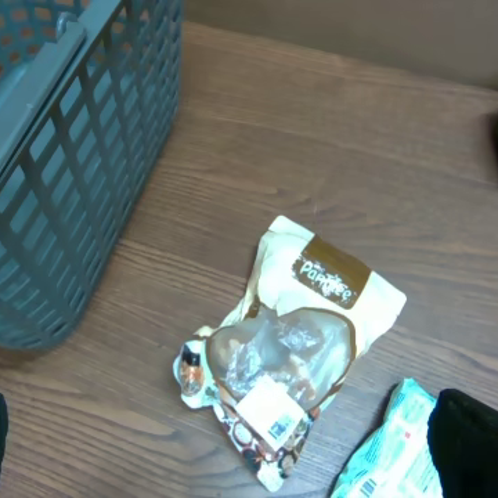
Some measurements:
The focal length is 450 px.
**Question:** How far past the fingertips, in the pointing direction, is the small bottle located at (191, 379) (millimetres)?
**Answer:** 228 millimetres in the pointing direction.

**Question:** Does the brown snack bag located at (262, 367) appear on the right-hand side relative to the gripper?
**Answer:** yes

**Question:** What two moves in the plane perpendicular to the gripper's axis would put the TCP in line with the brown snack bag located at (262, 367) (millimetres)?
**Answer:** It's 42 millimetres right and 190 millimetres down.

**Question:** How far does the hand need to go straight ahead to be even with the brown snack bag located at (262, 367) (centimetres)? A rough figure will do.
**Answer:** 23 centimetres ahead.

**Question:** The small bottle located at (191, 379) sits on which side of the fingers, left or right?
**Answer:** From what I can see, left.

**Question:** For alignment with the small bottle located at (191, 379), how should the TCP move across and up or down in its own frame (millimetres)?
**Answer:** It's 19 millimetres left and 198 millimetres down in the gripper's frame.

